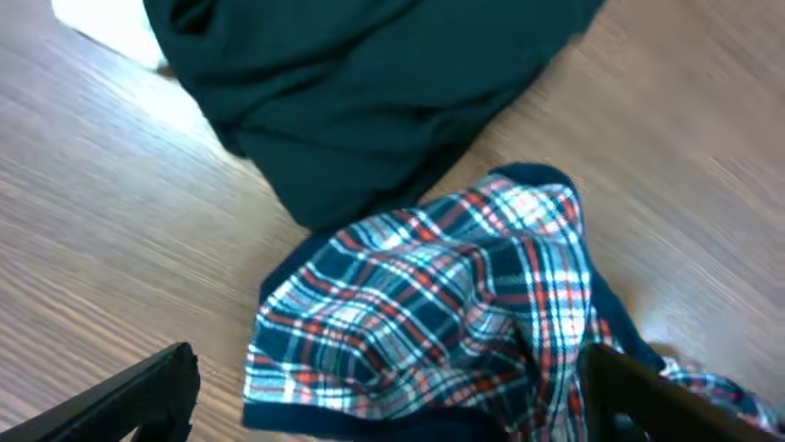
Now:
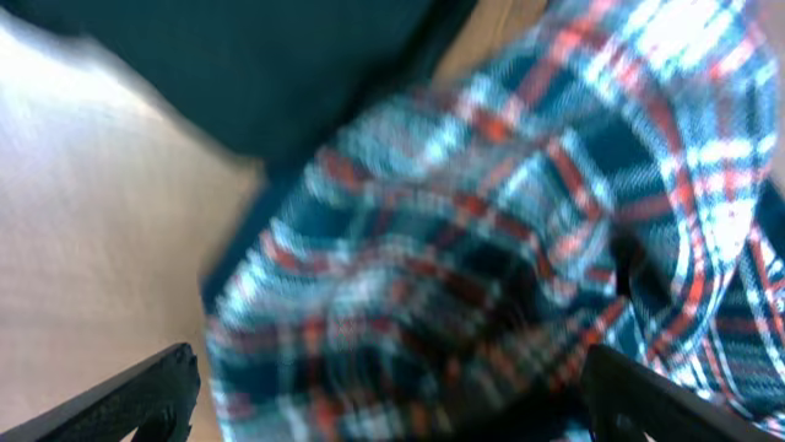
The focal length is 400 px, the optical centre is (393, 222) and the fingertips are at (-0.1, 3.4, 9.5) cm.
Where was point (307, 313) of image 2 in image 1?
[313, 320]
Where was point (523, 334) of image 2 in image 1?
[441, 368]
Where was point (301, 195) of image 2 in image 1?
[326, 247]
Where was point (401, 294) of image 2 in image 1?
[372, 323]
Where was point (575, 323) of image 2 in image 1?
[479, 373]
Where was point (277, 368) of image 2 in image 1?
[287, 347]
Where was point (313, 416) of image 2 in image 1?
[299, 384]
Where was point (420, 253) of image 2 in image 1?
[389, 300]
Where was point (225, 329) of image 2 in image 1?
[266, 315]
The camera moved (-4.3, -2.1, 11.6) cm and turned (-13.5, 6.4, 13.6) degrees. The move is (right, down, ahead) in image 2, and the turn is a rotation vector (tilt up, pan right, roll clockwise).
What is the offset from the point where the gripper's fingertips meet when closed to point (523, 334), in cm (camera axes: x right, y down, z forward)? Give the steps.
Match in image 1: (441, 368)
Lens distortion: small
Without the rotation = (441, 368) rotated by (13.5, -6.4, -13.6) degrees = (415, 259)
Parallax in x = 415 - 523 = -108 px
Pixels from centre = 415 - 393 = 22 px
Depth = (focal length * move right - pixels from centre * move ahead) / parallax = (400 * (-4.3) - 22 * 11.6) / (-108) = (-1720 - 255.2) / (-108) = -1975.2 / (-108) = 18.3 cm
Right of the camera = (x - centre x) * depth / focal length = (523 - 393) * 18.3 / 400 = 5.9 cm
Down from the camera = (y - centre y) * depth / focal length = (334 - 222) * 18.3 / 400 = 5.1 cm
From the fingertips = (right, down, depth) - fingertips = (5.9, 5.1, 18.3) - (-0.1, 3.4, 9.5) = (6.0, 1.7, 8.8) cm
Between the fingers? no
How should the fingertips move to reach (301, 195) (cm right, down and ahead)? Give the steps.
Match in image 1: (326, 247)
Lens distortion: small
Without the rotation = (326, 247) rotated by (13.5, -6.4, -13.6) degrees = (275, 173)
Parallax in x = 275 - 301 = -26 px
Pixels from centre = 275 - 393 = -118 px
Depth = (focal length * move right - pixels from centre * move ahead) / parallax = (400 * (-4.3) - (-118) * 11.6) / (-26) = (-1720 - (-1368.8)) / (-26) = -351.2 / (-26) = 13.5 cm
Right of the camera = (x - centre x) * depth / focal length = (301 - 393) * 13.5 / 400 = -3.1 cm
Down from the camera = (y - centre y) * depth / focal length = (195 - 222) * 13.5 / 400 = -0.9 cm
From the fingertips = (right, down, depth) - fingertips = (-3.1, -0.9, 13.5) - (-0.1, 3.4, 9.5) = (-3.0, -4.3, 4.0) cm
Between the fingers? no
